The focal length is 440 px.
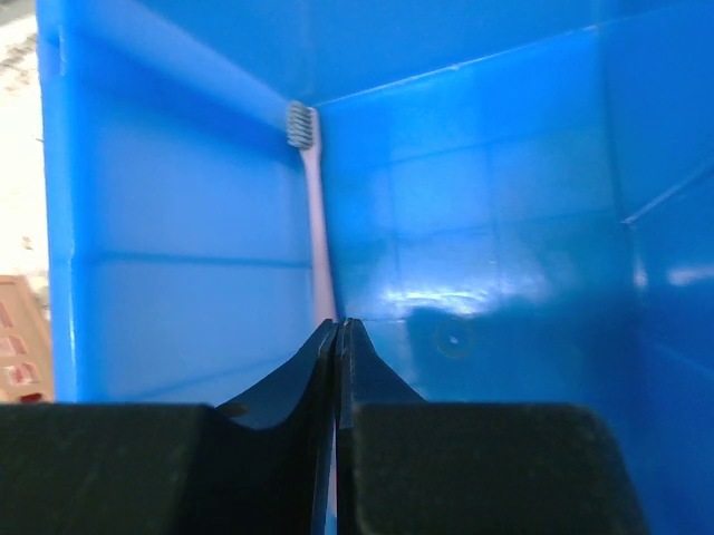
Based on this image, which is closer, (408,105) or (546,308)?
(546,308)

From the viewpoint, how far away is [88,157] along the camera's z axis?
0.364 feet

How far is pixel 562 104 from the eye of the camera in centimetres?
15.7

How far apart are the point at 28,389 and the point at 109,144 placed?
0.207 meters

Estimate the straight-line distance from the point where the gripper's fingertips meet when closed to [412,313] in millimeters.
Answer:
42

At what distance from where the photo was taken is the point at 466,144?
0.172 meters

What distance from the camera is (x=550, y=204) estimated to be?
16.0cm

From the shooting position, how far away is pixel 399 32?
0.497 ft

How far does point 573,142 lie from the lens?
0.512ft

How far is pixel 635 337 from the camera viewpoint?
0.147m

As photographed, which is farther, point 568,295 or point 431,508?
point 568,295

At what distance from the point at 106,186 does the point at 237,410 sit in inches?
3.07

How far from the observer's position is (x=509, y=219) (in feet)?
0.544

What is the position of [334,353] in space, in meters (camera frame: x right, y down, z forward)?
(-0.007, 0.020, 0.109)

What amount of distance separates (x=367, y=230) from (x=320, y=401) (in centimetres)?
11.5

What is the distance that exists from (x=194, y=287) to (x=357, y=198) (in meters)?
0.083

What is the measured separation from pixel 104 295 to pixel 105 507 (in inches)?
3.76

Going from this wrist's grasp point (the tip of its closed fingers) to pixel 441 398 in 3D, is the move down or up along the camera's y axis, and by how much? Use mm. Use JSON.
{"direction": "down", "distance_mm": 32}

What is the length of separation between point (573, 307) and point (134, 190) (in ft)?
0.486

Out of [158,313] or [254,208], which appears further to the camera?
[254,208]

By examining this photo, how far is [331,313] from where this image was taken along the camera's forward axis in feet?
0.628

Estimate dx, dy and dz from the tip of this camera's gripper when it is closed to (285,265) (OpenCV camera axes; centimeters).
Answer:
(-2.4, -2.2, 3.2)

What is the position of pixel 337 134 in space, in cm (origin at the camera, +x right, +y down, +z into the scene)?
(-1.1, -6.2, 19.6)

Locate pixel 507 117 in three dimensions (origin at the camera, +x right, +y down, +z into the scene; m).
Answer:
(0.056, -0.060, 0.166)

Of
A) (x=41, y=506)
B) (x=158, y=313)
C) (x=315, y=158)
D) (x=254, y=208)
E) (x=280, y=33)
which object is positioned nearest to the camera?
(x=41, y=506)

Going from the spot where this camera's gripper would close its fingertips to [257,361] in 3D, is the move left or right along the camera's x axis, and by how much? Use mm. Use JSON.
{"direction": "left", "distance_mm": 31}

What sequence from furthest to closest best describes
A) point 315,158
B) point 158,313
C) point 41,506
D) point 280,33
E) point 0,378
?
1. point 0,378
2. point 315,158
3. point 280,33
4. point 158,313
5. point 41,506
